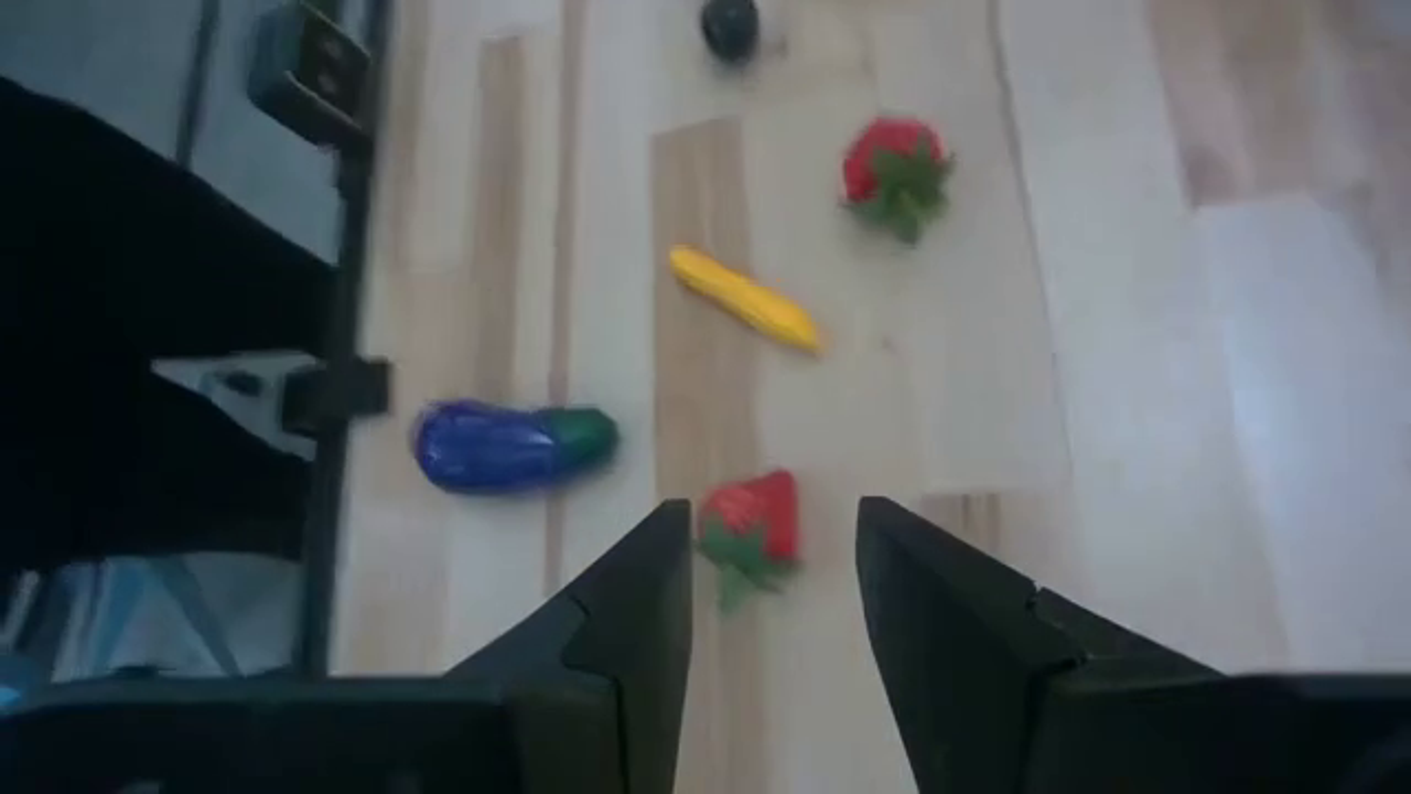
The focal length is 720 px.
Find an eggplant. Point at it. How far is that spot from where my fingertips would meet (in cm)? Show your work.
Where the fingertips would meet: at (778, 524), depth ≈ 10.9 cm
Eggplant: at (492, 451), depth ≈ 24.8 cm
Forward = object depth - fingertip depth = 24.8 - 10.9 = 13.9 cm
Right of the fingertips ≈ -8.5 cm
Down from the fingertips ≈ -0.2 cm
Distance = √(forward² + right² + down²) = √(13.9² + (-8.5)² + (-0.2)²) = 16.3 cm
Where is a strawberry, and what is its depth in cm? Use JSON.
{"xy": [898, 164], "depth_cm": 22.0}
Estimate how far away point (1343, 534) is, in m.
0.185
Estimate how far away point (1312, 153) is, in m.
0.208
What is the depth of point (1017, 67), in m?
0.244
